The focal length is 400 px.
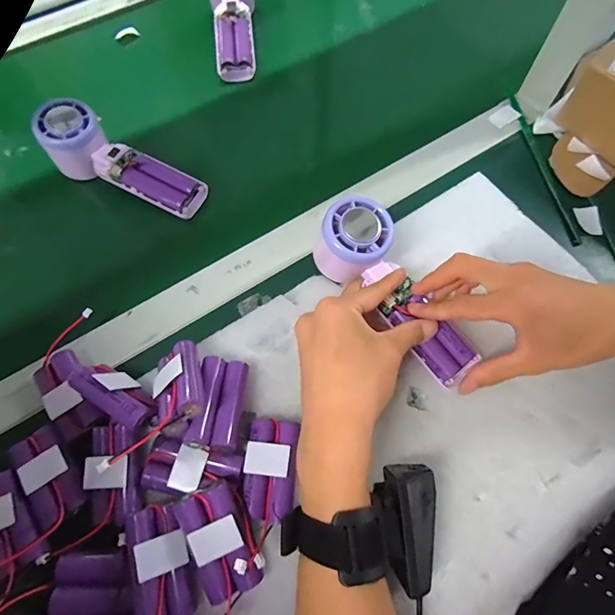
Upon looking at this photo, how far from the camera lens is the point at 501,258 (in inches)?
14.39

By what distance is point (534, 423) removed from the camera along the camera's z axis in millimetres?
305

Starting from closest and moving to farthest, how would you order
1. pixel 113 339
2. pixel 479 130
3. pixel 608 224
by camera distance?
pixel 113 339 → pixel 608 224 → pixel 479 130

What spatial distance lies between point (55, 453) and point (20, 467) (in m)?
0.02

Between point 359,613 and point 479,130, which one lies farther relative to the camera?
point 479,130

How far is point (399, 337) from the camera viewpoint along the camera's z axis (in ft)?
0.92

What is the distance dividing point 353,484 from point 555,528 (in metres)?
0.16

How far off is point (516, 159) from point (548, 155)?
0.110ft

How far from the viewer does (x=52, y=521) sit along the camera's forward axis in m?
0.27

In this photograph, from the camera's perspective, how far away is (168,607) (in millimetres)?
247

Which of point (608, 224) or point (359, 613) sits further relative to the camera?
point (608, 224)

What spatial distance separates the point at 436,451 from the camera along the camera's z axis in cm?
29.6

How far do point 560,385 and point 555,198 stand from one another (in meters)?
0.19

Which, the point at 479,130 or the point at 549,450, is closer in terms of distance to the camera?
the point at 549,450

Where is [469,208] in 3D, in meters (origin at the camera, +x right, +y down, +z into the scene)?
(0.154, -0.094, 0.380)

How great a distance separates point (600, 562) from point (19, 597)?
344mm

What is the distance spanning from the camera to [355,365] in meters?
0.25

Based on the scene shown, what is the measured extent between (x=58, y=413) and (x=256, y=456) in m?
0.15

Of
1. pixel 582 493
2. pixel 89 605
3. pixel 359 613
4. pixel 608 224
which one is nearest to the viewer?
pixel 359 613

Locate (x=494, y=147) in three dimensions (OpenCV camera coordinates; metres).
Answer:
(0.196, -0.168, 0.418)

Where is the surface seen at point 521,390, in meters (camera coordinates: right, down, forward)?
(0.168, 0.065, 0.314)

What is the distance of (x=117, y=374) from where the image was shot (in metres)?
0.30

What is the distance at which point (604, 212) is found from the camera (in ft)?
1.26
